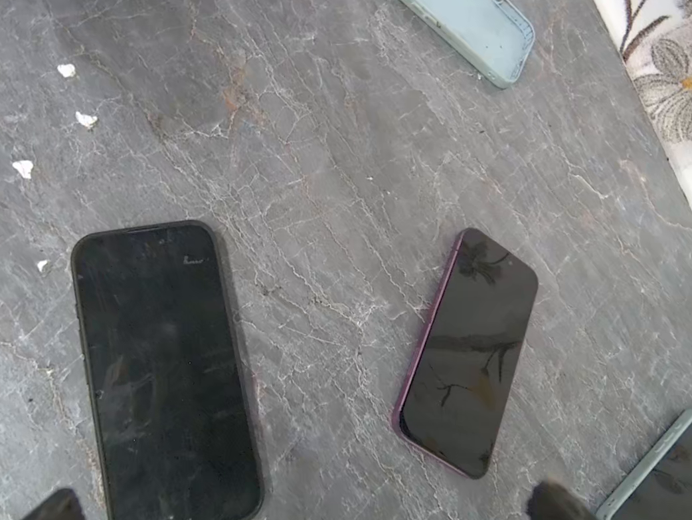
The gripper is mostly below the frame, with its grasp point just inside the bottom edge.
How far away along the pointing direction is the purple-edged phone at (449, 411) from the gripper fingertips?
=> 0.149 m
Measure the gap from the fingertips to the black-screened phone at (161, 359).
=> 0.154 m
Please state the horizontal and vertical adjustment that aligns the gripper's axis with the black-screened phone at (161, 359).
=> 0.071 m left, 0.059 m down
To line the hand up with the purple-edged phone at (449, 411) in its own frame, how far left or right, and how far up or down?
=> 0.093 m right, 0.120 m down
